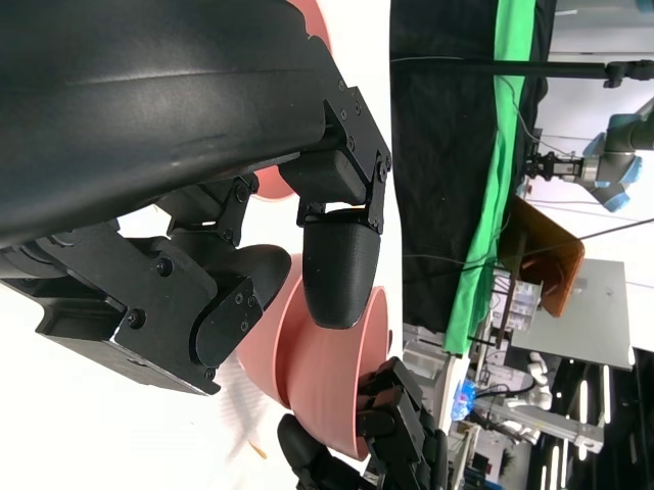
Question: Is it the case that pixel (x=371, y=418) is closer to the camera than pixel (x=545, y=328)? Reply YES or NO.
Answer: YES

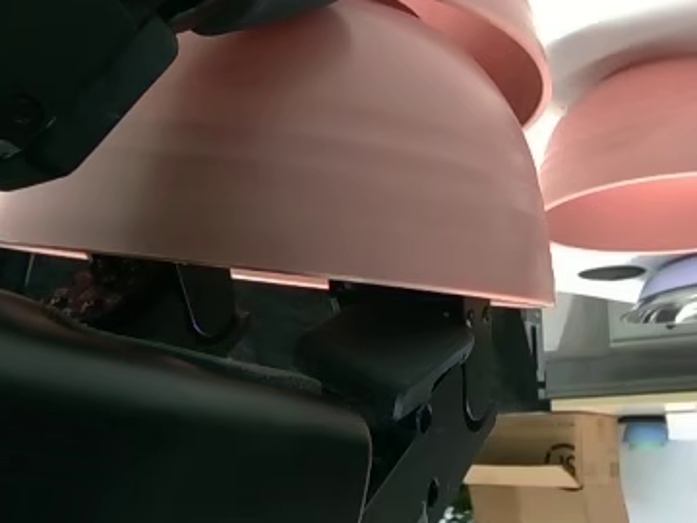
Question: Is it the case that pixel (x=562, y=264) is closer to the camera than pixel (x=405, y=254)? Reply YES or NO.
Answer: NO

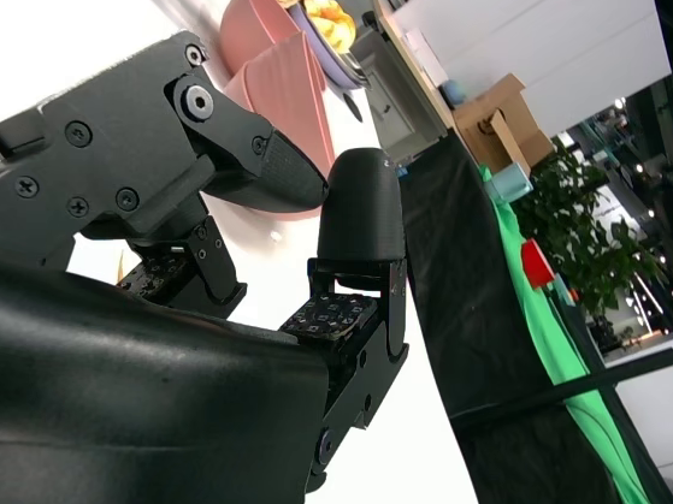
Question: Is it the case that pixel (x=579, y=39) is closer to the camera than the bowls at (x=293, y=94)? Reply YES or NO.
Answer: NO

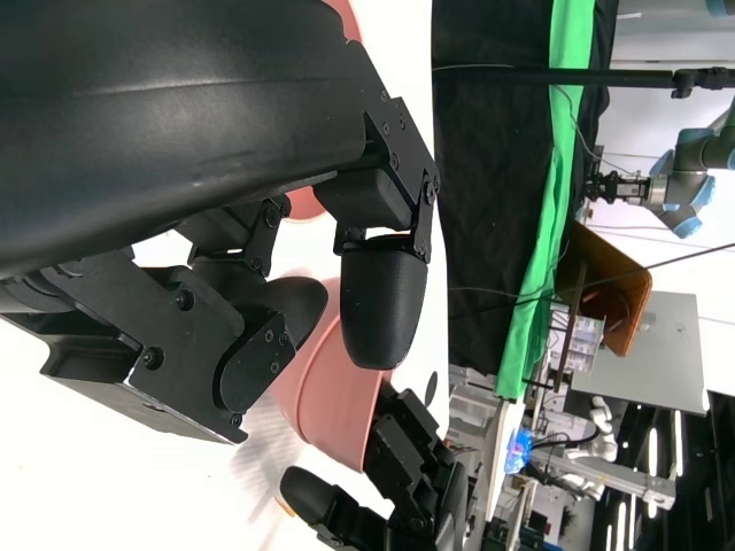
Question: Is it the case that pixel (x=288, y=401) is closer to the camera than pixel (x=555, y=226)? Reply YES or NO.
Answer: YES

